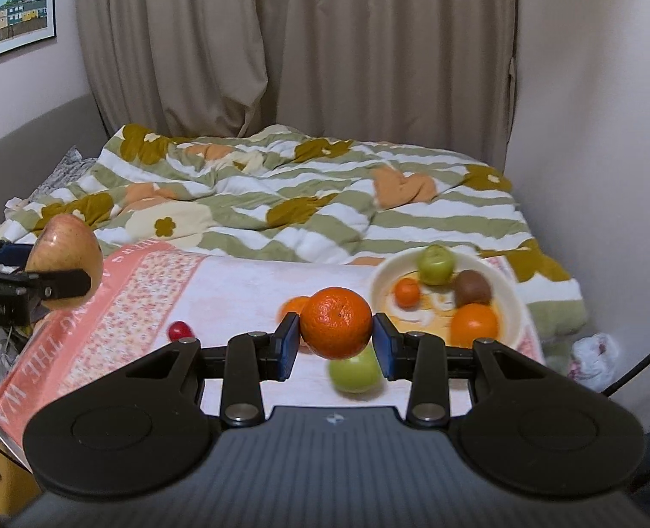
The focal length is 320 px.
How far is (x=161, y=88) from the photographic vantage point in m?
1.207

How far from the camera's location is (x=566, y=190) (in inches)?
30.49

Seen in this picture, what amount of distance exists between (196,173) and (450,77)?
3.786 ft

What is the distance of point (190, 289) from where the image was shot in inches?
16.62

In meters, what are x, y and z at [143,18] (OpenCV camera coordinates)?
(-0.891, -1.157, 0.985)

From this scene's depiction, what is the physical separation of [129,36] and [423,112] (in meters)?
1.524

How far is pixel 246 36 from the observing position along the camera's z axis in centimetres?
104.1

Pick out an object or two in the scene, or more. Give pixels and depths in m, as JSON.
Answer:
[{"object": "orange mandarin", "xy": [337, 321], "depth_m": 0.133}, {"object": "small mandarin", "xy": [407, 291], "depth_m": 0.371}, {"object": "red tomato", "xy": [179, 330], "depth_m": 0.340}, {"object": "striped flowered quilt", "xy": [286, 204], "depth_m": 0.887}, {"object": "pink floral cloth", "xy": [129, 297], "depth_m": 0.407}, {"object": "green fruit", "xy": [435, 263], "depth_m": 0.385}]

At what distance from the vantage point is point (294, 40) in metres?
1.109

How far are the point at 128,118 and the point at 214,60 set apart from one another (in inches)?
25.53

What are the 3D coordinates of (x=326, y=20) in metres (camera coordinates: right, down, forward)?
(-0.002, -1.033, 1.064)

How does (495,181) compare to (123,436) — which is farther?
(495,181)

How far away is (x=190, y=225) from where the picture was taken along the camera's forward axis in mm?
836

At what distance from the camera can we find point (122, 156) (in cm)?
102.6

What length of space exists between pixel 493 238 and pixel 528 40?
0.866 m

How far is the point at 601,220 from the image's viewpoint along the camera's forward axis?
0.610 m

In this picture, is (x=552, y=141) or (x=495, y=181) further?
(x=495, y=181)
